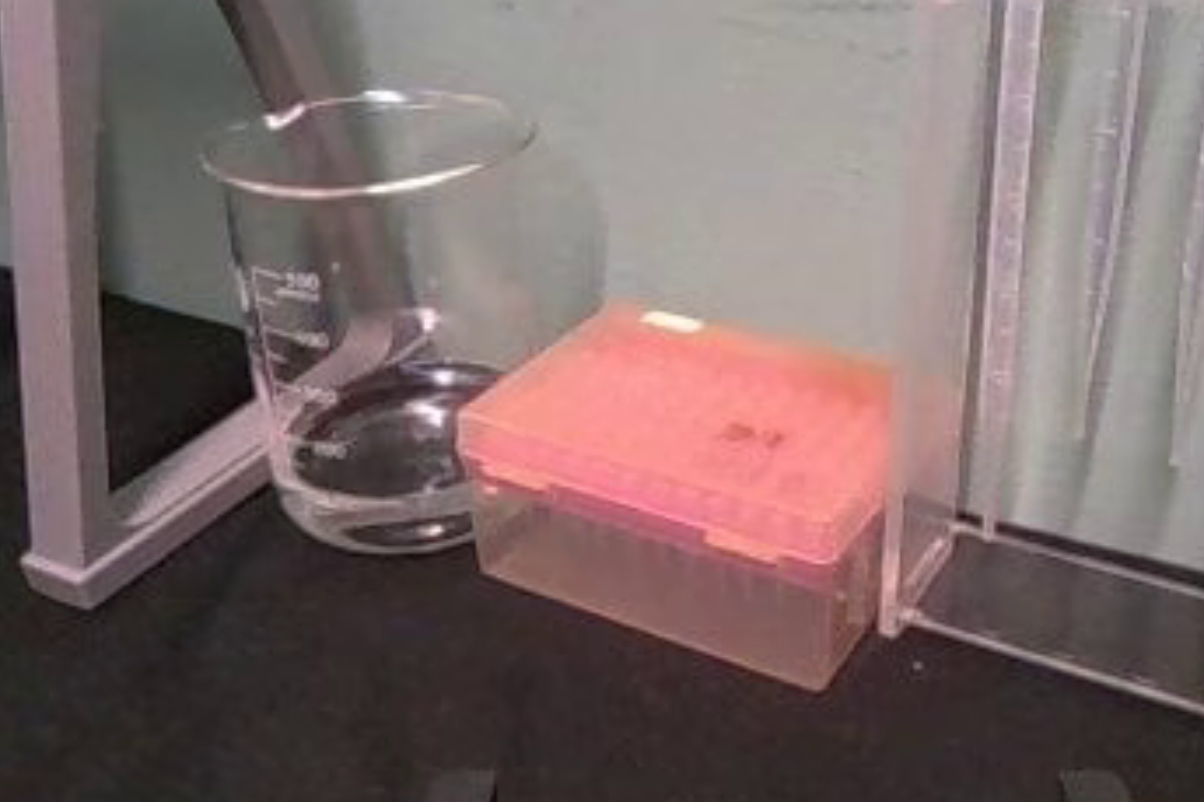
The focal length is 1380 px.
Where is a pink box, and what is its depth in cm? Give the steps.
Location: (677, 471)
Edges: (459, 437), (875, 532)
Apparent span = √((875 - 459)² + (532 - 437)²) = 427 px
Real span ≈ 11.6 cm
Depth = focal length · real span / apparent span = 1380 · 11.6 / 427 = 37.5 cm
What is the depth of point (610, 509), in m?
0.36
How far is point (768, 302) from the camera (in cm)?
42.5
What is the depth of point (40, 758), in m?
0.33
